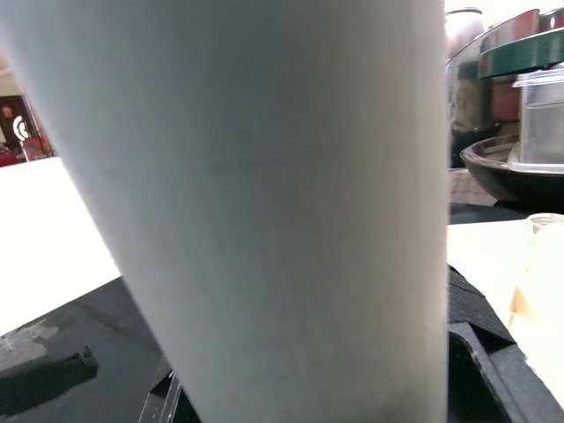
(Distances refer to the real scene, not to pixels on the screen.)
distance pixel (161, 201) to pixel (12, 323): 550 millimetres.
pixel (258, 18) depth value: 37 millimetres.
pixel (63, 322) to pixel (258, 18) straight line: 519 millimetres.
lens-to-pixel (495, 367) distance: 61 millimetres.
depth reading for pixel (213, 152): 41 millimetres.
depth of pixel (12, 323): 457 millimetres.
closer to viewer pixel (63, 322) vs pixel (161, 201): Pixel (161, 201).
